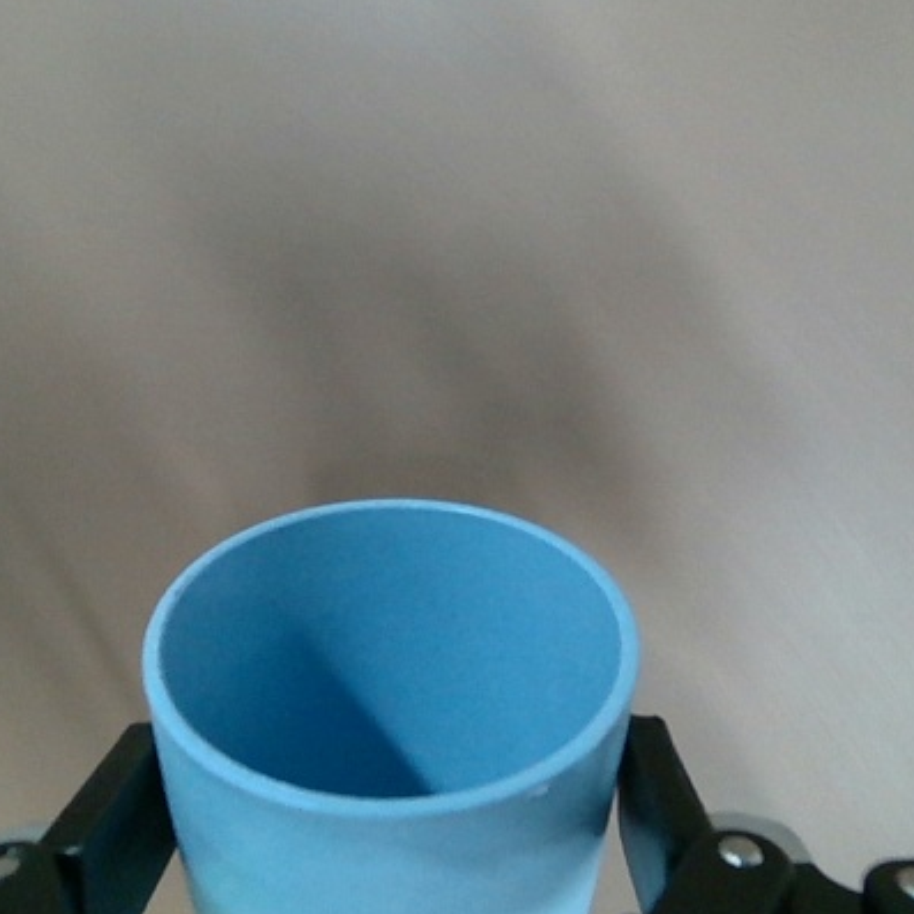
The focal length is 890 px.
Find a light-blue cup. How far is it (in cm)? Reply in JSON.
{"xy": [387, 684], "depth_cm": 17.9}
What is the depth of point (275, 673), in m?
0.17
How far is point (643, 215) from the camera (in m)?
0.23
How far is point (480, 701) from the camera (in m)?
0.18
